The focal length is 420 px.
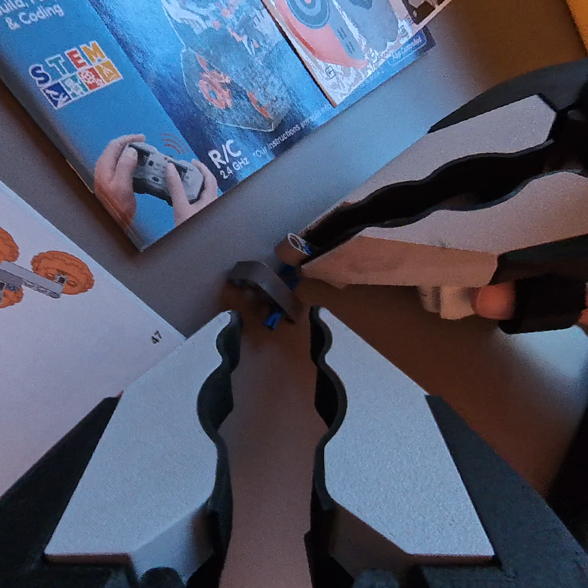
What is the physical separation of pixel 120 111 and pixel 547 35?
0.28m

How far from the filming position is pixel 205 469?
0.07 meters

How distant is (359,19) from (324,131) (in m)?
0.06

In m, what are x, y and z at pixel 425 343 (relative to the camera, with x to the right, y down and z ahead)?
(0.063, 0.026, 0.205)

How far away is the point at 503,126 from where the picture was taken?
0.16 metres

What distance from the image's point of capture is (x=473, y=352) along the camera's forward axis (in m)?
0.22

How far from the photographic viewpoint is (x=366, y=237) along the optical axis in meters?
0.15

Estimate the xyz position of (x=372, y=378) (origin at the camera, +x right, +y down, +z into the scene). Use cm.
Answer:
(1.8, 2.1, 9.8)

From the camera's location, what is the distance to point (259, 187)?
17.0 centimetres

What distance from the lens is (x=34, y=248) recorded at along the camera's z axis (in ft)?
0.41

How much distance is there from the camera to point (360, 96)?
20.2 cm

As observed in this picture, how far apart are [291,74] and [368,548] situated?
17.5 centimetres

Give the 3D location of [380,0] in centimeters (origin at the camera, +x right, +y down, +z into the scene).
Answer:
(3.9, -13.1, 21.6)

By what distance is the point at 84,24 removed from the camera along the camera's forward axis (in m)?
0.14

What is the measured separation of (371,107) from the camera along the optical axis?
207 millimetres
